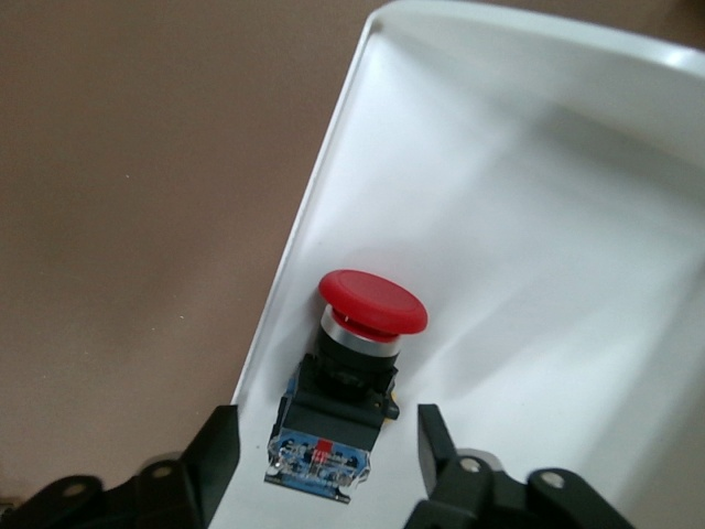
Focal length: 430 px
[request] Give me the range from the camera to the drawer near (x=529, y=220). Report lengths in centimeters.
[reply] about 15.8 cm
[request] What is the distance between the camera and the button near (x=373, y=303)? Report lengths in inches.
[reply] about 5.5 in
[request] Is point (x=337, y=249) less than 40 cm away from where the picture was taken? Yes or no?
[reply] yes
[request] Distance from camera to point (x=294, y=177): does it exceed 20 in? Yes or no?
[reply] no
